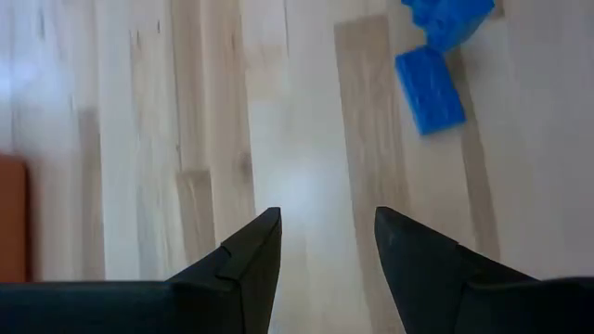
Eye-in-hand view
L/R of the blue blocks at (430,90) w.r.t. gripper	right
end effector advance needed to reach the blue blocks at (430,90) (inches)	5.4
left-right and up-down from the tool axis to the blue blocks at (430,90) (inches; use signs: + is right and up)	[3.5, 1.4]
